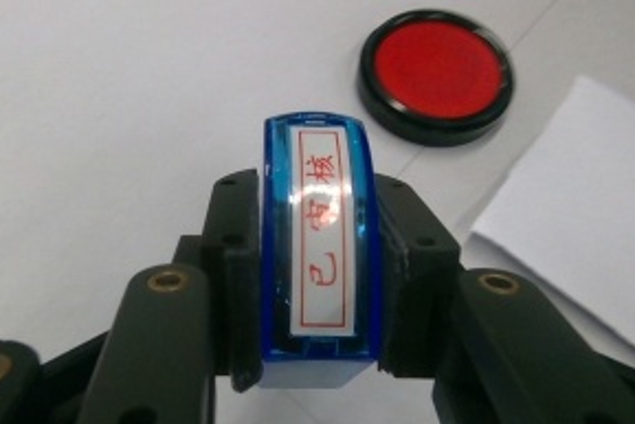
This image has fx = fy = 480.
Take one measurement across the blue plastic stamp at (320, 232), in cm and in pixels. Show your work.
Physical size ~ 6.2 cm
Edges: (320, 113), (320, 385)
Size in the image = 385 - 113 = 272 px
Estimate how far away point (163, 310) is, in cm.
7.3
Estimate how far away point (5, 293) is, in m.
0.18
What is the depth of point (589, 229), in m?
0.19
